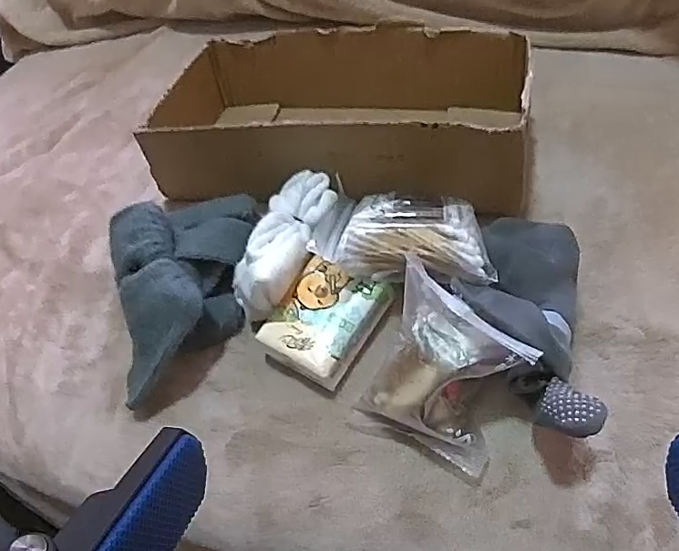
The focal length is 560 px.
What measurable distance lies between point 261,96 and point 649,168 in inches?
12.21

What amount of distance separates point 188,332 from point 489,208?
190 mm

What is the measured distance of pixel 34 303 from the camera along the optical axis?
37.6cm

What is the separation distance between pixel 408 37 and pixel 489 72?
0.211ft

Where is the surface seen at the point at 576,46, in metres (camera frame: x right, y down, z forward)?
(0.216, -0.217, 0.463)

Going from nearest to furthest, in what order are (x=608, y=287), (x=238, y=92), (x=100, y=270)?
1. (x=608, y=287)
2. (x=100, y=270)
3. (x=238, y=92)

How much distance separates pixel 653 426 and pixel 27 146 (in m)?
0.606

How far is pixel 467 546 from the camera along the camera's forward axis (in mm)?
240

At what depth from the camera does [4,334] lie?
1.205ft

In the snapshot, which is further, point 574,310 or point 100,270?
point 100,270

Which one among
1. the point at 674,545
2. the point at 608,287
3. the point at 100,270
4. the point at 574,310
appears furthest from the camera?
the point at 100,270

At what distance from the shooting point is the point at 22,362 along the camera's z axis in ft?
1.142

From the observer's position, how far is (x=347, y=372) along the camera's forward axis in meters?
0.298

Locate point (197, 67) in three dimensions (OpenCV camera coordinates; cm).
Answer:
(-11.7, -16.2, 41.5)

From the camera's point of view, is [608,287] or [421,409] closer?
[421,409]

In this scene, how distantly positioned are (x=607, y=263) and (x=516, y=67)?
16.1 centimetres

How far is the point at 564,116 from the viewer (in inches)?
15.81

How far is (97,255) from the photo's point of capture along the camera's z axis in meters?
0.387

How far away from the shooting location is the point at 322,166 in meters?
0.336

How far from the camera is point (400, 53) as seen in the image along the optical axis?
15.35 inches

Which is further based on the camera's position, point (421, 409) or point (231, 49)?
point (231, 49)

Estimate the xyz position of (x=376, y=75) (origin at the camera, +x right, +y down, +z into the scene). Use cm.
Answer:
(2.5, -15.2, 40.8)

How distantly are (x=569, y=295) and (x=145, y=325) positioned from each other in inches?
8.86
